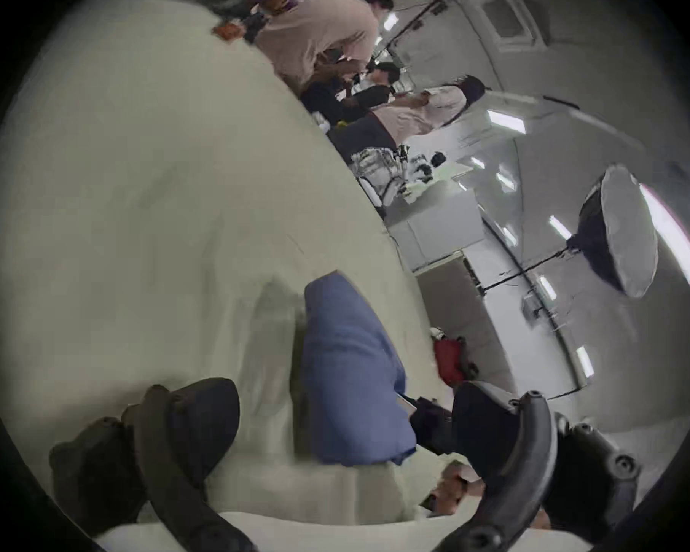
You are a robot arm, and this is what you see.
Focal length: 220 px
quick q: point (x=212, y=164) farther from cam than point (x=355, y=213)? No
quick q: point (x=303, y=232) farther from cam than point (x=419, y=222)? No
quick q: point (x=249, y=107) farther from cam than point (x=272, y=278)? Yes
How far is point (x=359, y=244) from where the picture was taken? Approximately 507mm
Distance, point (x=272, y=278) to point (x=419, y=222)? Approximately 3397mm
